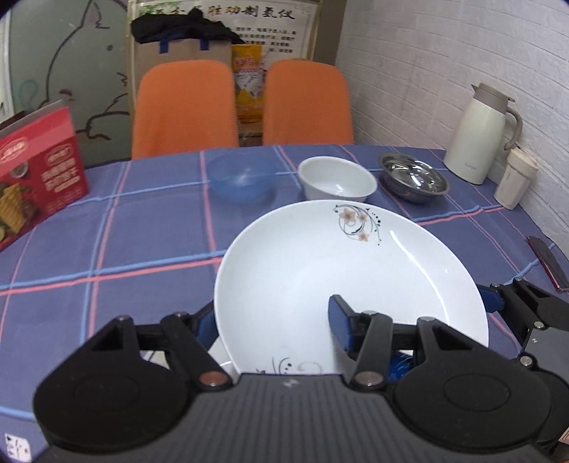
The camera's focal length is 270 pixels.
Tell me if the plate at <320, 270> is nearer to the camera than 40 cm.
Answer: yes
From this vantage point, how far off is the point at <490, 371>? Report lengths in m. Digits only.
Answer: 0.052
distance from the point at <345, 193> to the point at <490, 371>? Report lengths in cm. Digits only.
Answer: 36.7
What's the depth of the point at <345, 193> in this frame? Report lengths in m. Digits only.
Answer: 0.403
